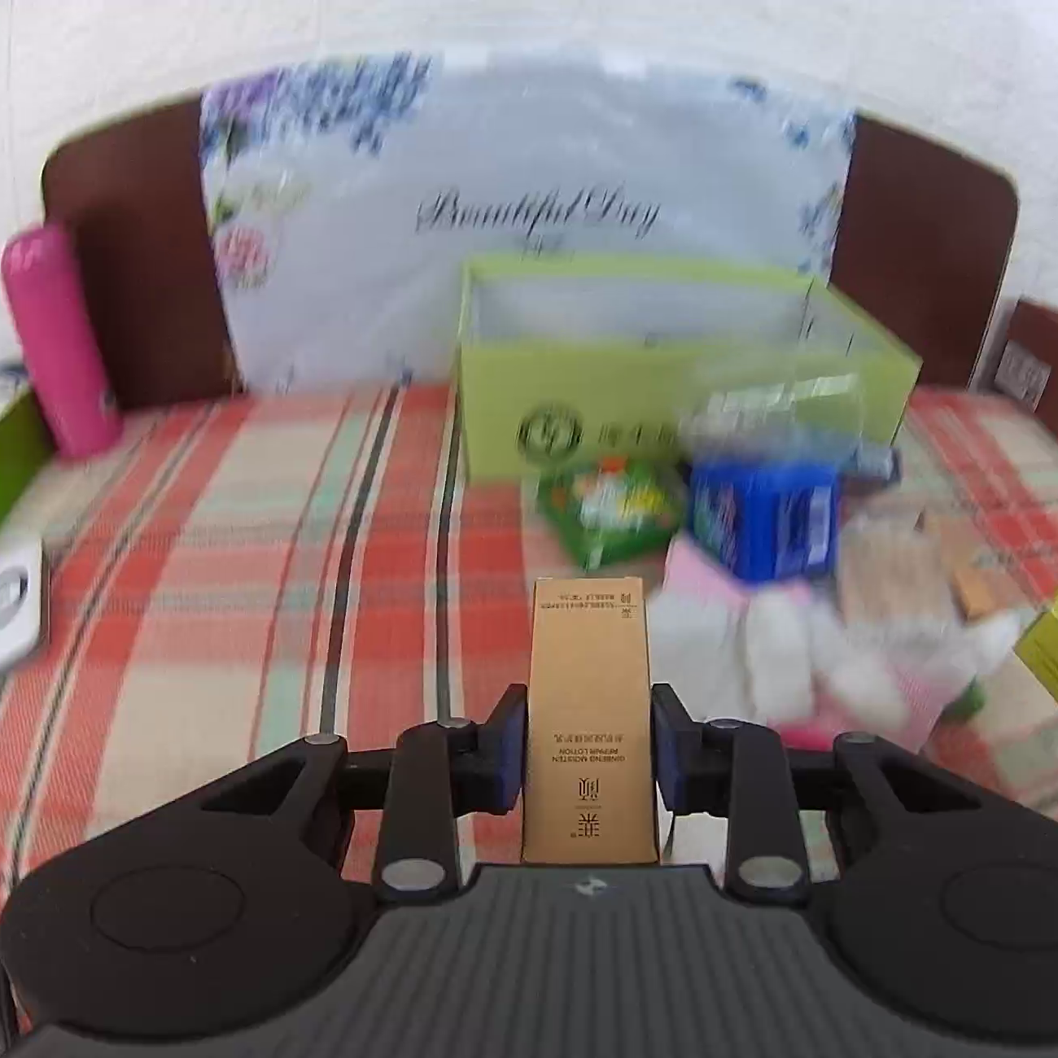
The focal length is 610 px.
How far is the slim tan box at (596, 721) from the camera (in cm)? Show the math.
Real size ~ 2.7 cm
Edge pixels: (527, 721), (649, 721)
Apparent size = 649 - 527 = 122 px
Depth = focal length * real size / apparent size = 610 * 2.7 / 122 = 13.5 cm
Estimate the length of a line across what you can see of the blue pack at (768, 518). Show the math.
Real size ~ 7.6 cm
Edge pixels: (686, 522), (838, 516)
Apparent size = sqrt((838 - 686)**2 + (522 - 516)**2) = 152 px
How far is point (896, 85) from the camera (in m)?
0.34
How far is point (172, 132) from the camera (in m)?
0.27
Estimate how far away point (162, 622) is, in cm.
25.0
